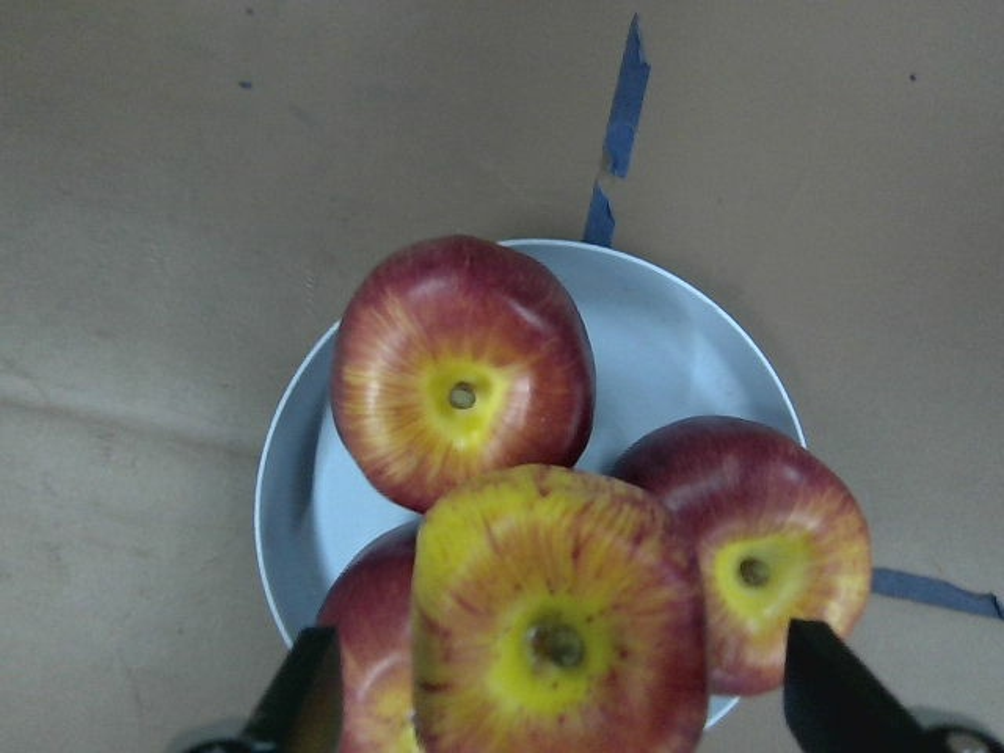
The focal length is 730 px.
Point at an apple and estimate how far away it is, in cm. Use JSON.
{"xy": [548, 612], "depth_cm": 12.9}
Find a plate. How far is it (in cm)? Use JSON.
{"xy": [673, 328], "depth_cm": 23.9}
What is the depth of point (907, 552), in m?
0.26
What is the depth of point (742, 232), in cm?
24.7
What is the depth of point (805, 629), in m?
0.14
